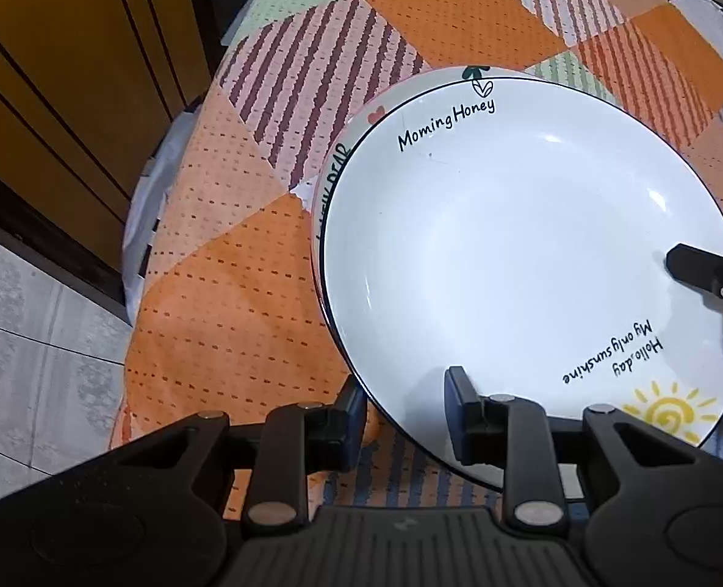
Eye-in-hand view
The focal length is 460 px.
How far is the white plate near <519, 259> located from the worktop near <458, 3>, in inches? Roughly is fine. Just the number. 9
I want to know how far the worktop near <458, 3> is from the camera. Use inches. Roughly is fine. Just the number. 11
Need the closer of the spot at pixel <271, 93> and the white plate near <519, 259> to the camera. white plate near <519, 259>
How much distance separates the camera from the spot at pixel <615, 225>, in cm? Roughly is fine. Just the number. 20
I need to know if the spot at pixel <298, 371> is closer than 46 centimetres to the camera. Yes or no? yes
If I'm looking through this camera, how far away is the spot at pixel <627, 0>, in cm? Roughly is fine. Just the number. 33
